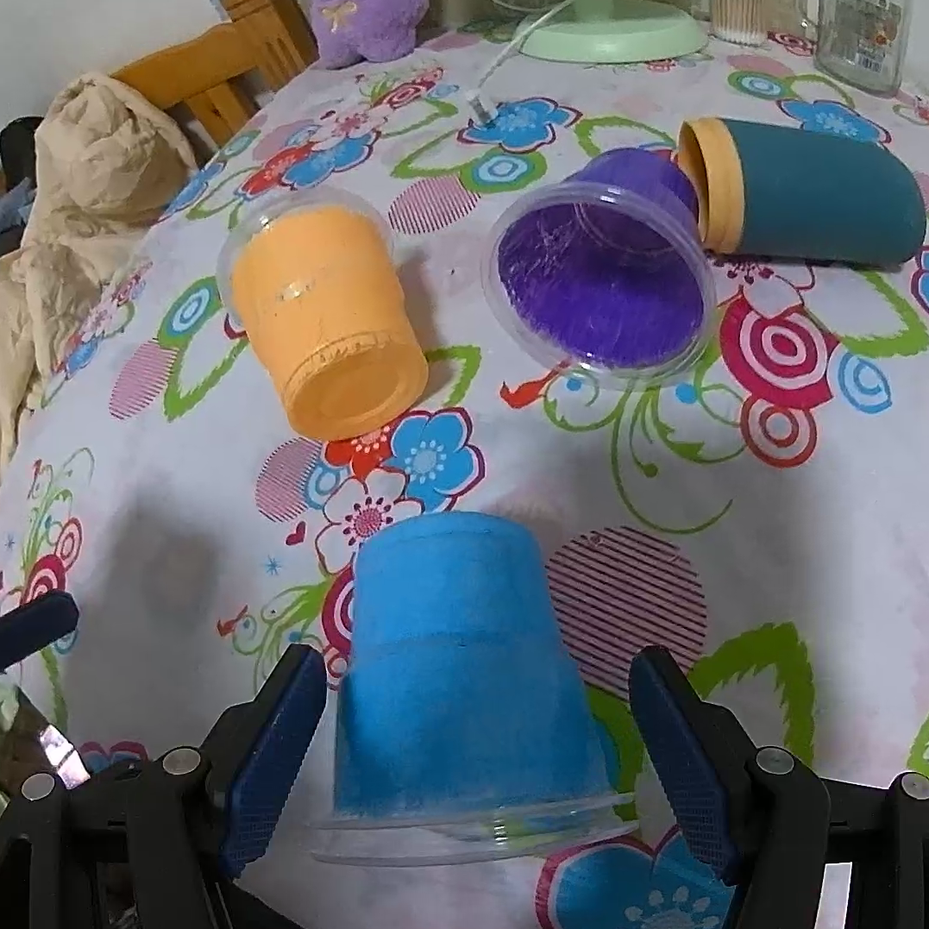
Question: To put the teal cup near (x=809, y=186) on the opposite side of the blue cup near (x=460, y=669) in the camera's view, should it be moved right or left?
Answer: left

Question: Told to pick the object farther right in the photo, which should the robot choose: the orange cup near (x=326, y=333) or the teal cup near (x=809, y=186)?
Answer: the teal cup

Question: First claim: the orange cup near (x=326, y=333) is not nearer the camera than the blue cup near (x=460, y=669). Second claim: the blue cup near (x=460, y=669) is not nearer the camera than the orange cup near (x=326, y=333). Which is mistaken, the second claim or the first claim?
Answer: the second claim

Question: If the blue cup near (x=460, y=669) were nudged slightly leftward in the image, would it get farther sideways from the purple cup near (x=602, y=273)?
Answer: yes

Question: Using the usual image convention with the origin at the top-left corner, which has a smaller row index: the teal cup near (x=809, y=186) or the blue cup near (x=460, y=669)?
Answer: the teal cup

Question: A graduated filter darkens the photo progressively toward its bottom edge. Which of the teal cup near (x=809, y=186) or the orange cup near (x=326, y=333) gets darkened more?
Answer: the orange cup

